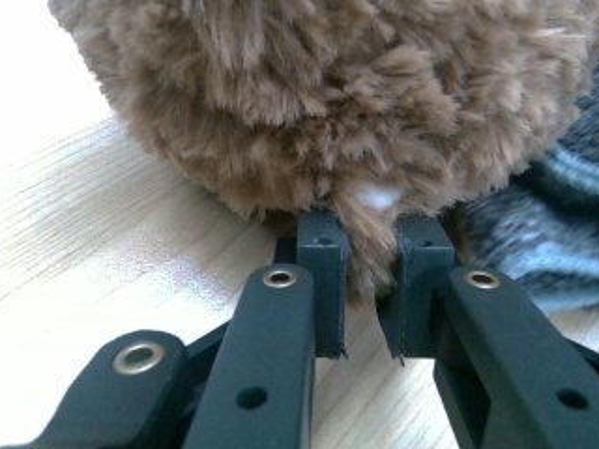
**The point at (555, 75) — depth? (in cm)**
8 cm

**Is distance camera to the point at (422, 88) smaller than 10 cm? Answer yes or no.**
yes

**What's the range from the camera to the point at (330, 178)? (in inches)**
3 in

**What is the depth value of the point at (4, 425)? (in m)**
0.10 m

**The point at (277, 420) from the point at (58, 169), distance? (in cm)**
12 cm

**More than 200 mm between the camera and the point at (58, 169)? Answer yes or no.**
no

